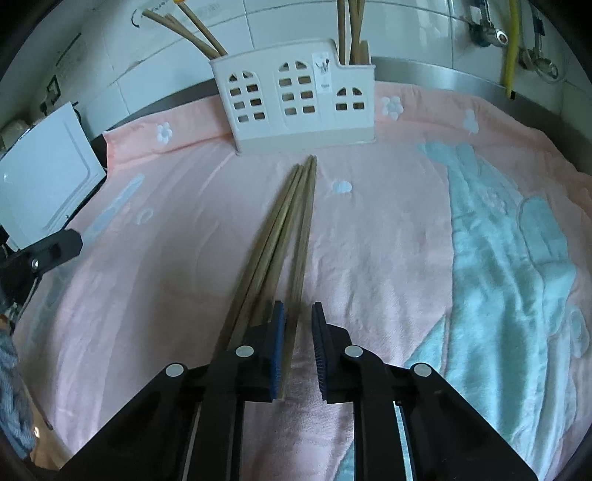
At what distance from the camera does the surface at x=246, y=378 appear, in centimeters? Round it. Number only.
7
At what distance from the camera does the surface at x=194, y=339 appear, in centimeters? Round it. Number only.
13
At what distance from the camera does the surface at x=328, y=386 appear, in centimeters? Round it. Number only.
6
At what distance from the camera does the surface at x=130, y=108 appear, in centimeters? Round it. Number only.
34
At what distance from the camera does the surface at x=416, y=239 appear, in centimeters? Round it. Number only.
16
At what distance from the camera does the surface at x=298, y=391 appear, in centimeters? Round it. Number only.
10
